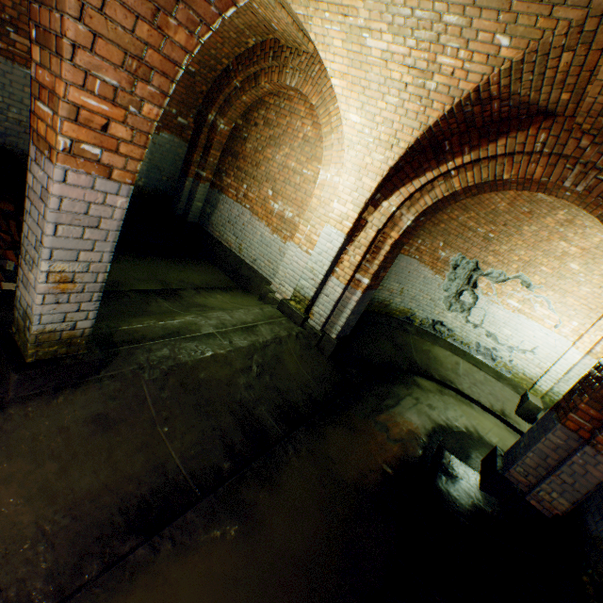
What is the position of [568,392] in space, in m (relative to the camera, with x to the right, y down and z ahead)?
(3.82, 1.30, 4.31)

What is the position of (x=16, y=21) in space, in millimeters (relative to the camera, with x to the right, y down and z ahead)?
(-4210, -4140, 4453)

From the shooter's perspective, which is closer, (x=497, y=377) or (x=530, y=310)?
(x=530, y=310)

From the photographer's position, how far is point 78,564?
1971 mm

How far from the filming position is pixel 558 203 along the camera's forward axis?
6.08 metres

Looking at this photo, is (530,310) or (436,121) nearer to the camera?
(436,121)

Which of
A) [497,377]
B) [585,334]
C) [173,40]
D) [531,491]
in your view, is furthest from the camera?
[497,377]

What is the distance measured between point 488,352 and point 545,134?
6.47 m

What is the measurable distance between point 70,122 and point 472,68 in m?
3.62

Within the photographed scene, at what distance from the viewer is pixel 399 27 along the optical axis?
326 cm

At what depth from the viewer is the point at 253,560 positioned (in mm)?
2555

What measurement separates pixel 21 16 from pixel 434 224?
26.3 ft

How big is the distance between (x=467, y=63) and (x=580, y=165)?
6.37ft

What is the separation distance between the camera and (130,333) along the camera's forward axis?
351 cm

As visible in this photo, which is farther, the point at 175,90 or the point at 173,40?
the point at 175,90

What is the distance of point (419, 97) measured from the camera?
145 inches

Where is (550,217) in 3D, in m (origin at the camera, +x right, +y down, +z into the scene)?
(5.40, -1.83, 6.54)

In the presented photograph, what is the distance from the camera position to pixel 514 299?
807cm

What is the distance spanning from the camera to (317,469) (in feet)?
12.0

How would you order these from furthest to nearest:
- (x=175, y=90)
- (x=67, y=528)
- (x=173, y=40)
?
(x=175, y=90) → (x=67, y=528) → (x=173, y=40)

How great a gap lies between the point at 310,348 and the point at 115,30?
15.5 feet

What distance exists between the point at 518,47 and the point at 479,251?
18.9 feet

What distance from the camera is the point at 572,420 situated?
388 centimetres
